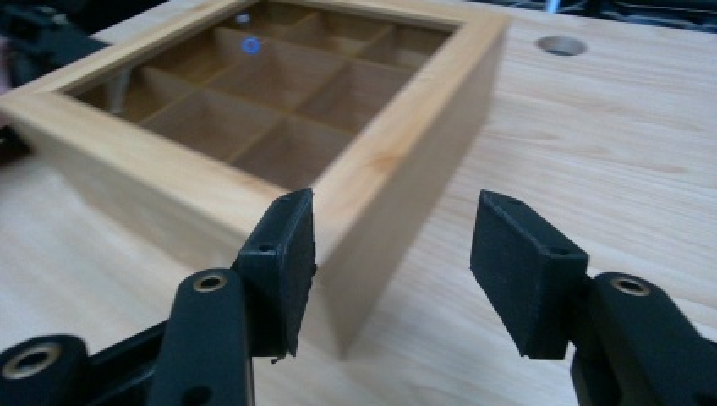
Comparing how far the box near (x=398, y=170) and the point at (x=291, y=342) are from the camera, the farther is the box near (x=398, y=170).
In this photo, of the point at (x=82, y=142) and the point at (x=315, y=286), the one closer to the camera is the point at (x=315, y=286).
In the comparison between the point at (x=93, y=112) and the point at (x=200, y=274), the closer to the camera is the point at (x=200, y=274).
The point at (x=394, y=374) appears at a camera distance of 17.9 centimetres.
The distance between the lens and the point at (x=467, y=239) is 22.9 centimetres.
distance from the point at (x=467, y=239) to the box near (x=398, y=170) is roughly 9.2 centimetres
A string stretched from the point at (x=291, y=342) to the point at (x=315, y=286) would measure 6.1 centimetres.
